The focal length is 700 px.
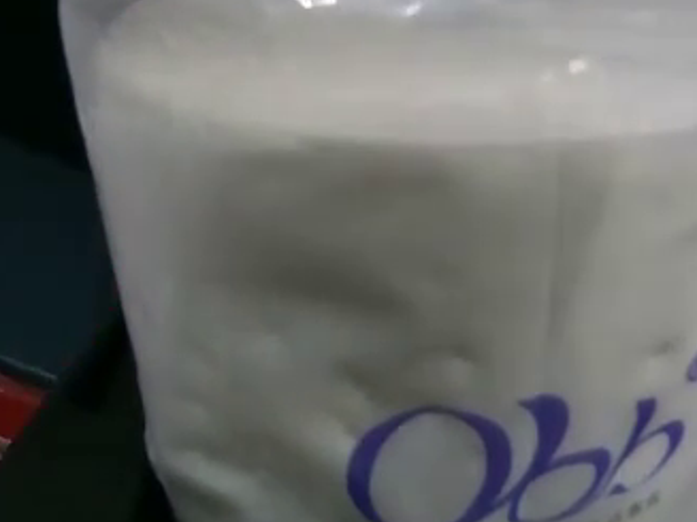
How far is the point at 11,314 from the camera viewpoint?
38.6cm

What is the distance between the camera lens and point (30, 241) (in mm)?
411

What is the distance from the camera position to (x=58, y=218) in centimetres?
42.4

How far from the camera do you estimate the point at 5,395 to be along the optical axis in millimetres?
371

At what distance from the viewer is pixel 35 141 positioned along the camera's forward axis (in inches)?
17.50

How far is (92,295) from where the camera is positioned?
406 mm

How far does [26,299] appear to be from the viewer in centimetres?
39.3
